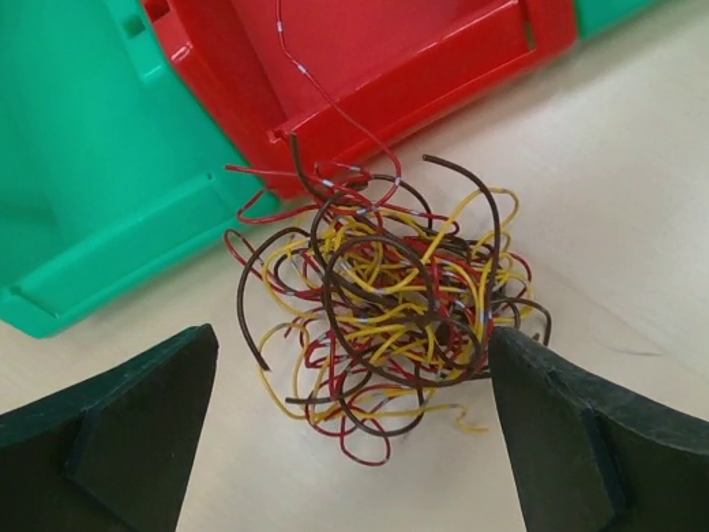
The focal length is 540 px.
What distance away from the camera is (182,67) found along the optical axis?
0.162m

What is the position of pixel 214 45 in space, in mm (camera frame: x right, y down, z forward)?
(-47, -75, 184)

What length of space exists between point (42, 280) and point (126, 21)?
10.3 centimetres

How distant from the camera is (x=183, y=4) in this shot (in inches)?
6.83

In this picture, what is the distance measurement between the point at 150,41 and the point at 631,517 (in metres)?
0.173

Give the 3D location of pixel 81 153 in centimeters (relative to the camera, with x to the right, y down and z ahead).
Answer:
(-13.0, -5.3, 25.7)

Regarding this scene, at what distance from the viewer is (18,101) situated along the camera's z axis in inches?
10.46

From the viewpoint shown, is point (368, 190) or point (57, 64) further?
point (57, 64)

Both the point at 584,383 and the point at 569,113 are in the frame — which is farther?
the point at 569,113

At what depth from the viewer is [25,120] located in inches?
10.41

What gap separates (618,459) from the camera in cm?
7.6

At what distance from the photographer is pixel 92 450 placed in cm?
8.9

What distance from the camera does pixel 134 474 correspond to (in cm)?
10.5

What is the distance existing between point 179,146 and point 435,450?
0.572ft

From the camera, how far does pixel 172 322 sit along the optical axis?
24.4 cm

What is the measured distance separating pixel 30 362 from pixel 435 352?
19.9cm

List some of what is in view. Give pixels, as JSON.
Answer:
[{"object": "cables", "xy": [389, 304]}]

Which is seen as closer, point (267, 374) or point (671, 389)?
point (671, 389)
